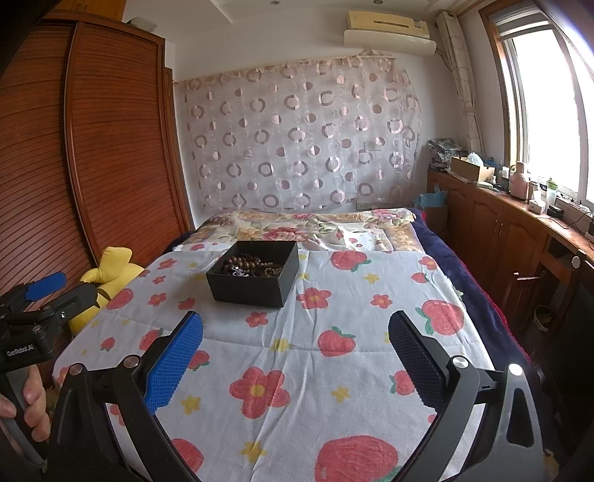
### whats closer to the camera the surface at [328, 311] or the surface at [317, 106]
the surface at [328, 311]

### Going by depth from the camera, is the surface at [424, 255] the nearer one relative to the surface at [338, 403]? Write 1 for yes and 0 for no.
0

### Could you check if the surface at [242, 169] is closer to the camera than 1 m? Write 1 for yes and 0 for no.
0

### Give the depth of the surface at [469, 136] relative to the camera.
roughly 1.37 m

### Estimate the camera's range to the surface at [305, 206].
roughly 2.22 m

### Based on this photo, what's the distance between the surface at [424, 255] and the surface at [242, 169]?
roughly 2.00 m

